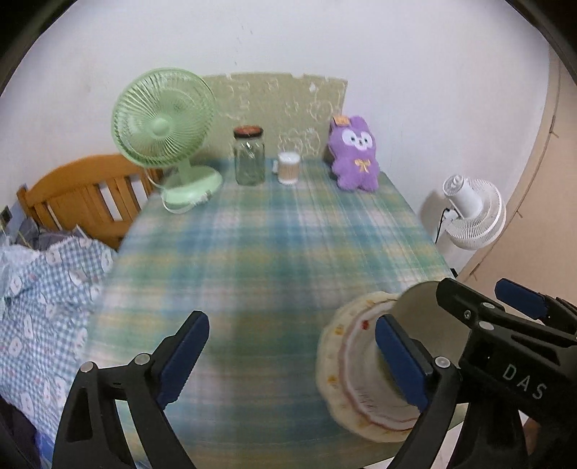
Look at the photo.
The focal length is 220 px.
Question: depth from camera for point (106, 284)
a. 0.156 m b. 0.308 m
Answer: b

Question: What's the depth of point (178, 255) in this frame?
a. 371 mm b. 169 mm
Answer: a

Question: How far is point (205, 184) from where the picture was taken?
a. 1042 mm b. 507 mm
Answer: b

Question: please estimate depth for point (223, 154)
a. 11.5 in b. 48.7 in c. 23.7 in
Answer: c

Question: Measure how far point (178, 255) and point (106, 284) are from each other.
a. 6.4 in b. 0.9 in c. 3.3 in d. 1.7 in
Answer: a

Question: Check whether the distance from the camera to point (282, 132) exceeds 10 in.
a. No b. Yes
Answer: b

